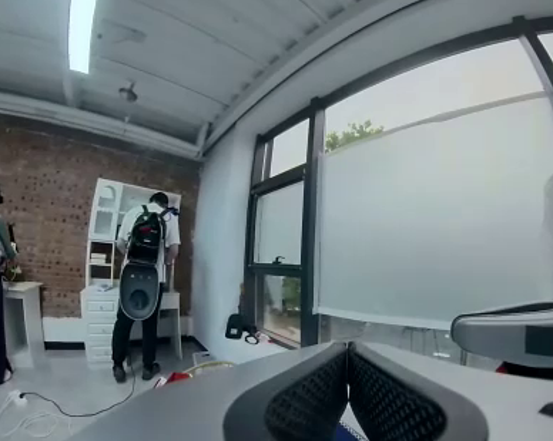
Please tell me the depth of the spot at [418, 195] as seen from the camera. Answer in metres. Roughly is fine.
Looks like 1.10 m.
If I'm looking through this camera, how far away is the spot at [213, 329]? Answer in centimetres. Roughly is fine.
I'd estimate 235 cm.
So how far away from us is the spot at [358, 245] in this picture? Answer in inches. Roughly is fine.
About 55 in from the camera.
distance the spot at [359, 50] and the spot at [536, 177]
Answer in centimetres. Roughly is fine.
149 cm
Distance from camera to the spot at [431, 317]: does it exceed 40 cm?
yes
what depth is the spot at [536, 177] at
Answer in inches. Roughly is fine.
22 in from the camera.
